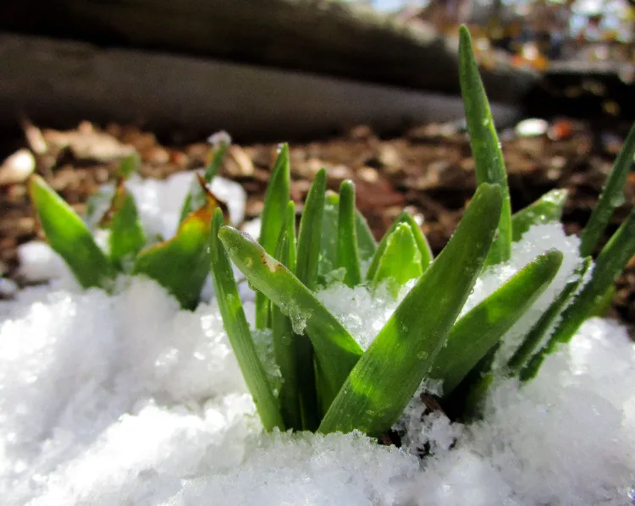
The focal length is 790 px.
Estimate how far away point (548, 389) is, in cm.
23.2
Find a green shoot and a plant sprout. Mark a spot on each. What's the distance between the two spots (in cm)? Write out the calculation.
Green shoot: at (416, 327), depth ~ 19.8 cm
Plant sprout: at (130, 235), depth ~ 31.6 cm
Difference in the image plane ~ 10.2 cm
Depth difference = 31.6 - 19.8 = 11.8 cm
Total distance = sqrt(difference in the image plane**2 + depth difference**2) = sqrt(10.2**2 + 11.8**2) = 15.6 cm
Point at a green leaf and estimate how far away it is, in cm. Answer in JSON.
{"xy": [310, 283], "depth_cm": 22.8}
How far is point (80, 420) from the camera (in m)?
0.26
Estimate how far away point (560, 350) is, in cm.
24.2
